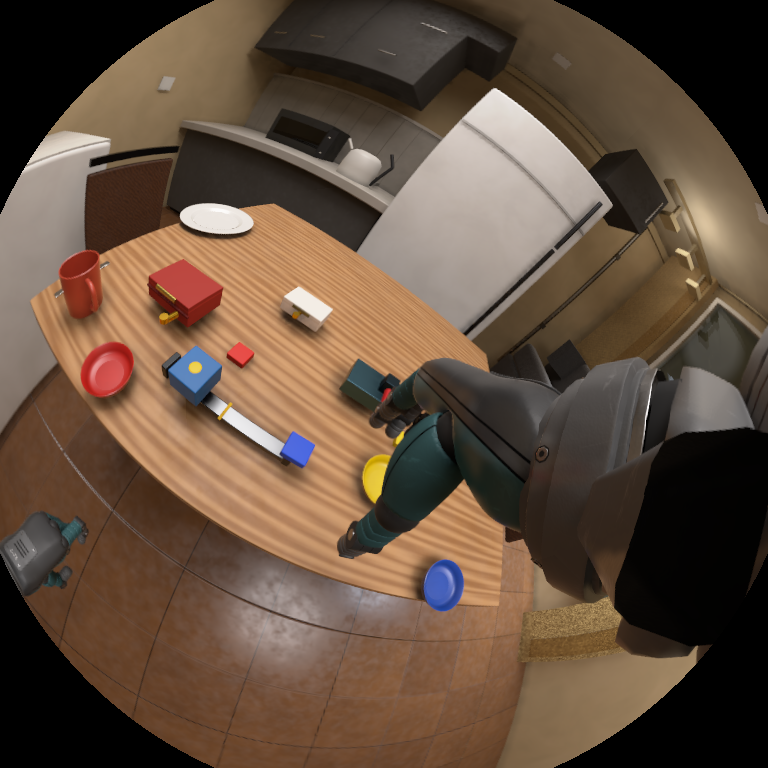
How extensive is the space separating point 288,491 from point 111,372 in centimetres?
34.2

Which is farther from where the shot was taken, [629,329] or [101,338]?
[629,329]

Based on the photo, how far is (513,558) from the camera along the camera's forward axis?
1.455 meters

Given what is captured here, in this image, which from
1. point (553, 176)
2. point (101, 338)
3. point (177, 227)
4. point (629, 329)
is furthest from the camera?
point (629, 329)

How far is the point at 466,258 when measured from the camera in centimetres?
129.3

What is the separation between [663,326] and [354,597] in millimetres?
3128

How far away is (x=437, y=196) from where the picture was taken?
1.099m

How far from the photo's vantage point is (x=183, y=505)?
0.676 metres

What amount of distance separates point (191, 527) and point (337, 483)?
80.4 centimetres

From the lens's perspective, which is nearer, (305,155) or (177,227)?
(177,227)

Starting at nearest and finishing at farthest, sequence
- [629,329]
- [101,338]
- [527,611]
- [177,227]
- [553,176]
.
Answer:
[101,338], [177,227], [553,176], [527,611], [629,329]

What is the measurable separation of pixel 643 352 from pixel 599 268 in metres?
1.059

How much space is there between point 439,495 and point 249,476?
12.30 inches

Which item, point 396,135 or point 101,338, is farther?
point 396,135

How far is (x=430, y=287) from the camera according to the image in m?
1.465

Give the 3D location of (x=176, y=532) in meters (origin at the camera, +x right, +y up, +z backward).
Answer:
(-0.773, -0.553, -0.598)

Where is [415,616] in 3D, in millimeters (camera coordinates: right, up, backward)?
(158, -1163, -880)

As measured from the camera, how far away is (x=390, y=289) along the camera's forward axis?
919mm

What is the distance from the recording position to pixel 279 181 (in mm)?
1233

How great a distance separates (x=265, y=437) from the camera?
0.334m

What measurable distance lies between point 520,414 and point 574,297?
3097mm

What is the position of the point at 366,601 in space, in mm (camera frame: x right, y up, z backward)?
(-78, -975, -838)

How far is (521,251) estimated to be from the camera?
3.841 feet
